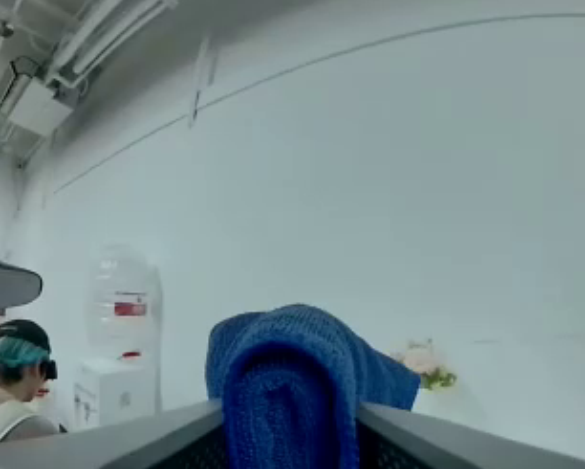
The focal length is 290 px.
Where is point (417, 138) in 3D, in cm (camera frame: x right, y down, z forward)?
(39.7, -31.2, 86.6)

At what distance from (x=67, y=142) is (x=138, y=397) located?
3102 millimetres

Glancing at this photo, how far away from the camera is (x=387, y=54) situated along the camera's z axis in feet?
3.32

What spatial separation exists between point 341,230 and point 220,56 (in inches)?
53.86

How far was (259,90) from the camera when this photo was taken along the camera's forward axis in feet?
4.26

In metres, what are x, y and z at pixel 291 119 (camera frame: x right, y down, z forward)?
(-0.005, -0.467, 1.146)

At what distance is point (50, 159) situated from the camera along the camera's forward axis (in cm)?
304.0

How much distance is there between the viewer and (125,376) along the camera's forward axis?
101.4 centimetres

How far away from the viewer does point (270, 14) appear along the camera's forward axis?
1.47 meters

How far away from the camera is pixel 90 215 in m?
1.89

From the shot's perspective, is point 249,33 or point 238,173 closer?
point 238,173

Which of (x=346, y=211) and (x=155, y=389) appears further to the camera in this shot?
(x=155, y=389)

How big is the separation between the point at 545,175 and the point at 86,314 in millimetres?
1733

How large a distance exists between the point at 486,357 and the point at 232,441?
2.562ft

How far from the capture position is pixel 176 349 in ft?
3.71

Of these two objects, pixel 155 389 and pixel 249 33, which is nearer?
pixel 155 389

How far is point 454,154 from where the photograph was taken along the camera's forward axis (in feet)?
2.61

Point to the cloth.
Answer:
(289, 412)
